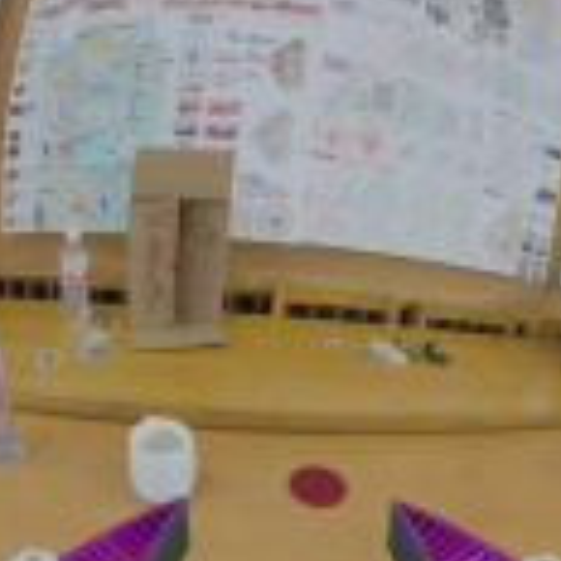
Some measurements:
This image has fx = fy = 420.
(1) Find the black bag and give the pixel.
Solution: not in this picture
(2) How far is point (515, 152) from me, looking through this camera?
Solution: around 42.7 inches
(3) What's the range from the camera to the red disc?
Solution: around 22.5 inches
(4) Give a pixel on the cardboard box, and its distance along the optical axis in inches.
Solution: (181, 249), 36.8 inches
